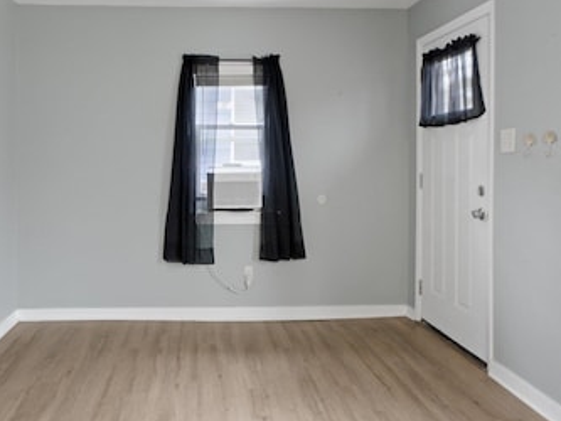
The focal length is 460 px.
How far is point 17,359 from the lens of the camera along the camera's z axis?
9.70 feet

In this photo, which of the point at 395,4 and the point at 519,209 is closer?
the point at 519,209

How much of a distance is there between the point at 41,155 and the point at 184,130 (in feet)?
3.91

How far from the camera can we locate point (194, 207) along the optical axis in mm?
3710

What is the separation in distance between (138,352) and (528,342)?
232 cm

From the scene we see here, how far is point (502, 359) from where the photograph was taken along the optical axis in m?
3.02

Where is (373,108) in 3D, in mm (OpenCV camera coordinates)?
(748, -874, 4016)

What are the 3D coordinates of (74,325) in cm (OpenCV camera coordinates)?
(-164, 91, 358)

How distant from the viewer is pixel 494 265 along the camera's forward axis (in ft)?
10.0

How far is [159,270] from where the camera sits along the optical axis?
3787 mm

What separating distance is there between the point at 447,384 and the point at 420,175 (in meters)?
1.61

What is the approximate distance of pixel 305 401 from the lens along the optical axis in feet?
8.86

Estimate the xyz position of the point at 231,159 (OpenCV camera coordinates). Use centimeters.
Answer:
(-43, -43, 381)

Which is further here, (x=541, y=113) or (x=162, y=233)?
(x=162, y=233)

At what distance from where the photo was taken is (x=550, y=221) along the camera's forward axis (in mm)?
2589

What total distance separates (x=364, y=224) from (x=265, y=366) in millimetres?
1557

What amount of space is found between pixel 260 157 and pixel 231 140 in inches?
10.8

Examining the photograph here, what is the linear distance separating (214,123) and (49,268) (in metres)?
1.79

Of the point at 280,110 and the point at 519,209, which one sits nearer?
the point at 519,209

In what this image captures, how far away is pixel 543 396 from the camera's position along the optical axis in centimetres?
271

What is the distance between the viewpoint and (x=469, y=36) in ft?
10.1
